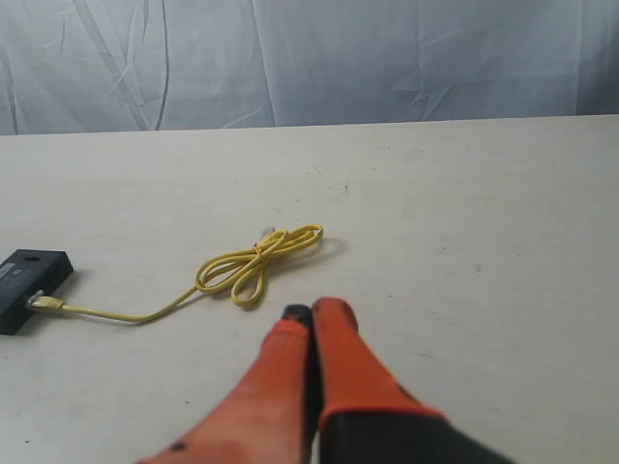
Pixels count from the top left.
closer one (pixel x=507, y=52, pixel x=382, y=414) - Pixel x=382, y=414
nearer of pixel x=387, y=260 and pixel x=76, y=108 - Pixel x=387, y=260
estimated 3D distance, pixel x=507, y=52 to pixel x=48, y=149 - 67.8 centimetres
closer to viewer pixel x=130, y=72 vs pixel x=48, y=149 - Pixel x=48, y=149
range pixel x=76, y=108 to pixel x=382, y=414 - 95.2 centimetres
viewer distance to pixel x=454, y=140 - 58.7 centimetres
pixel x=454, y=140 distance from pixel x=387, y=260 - 24.3 centimetres
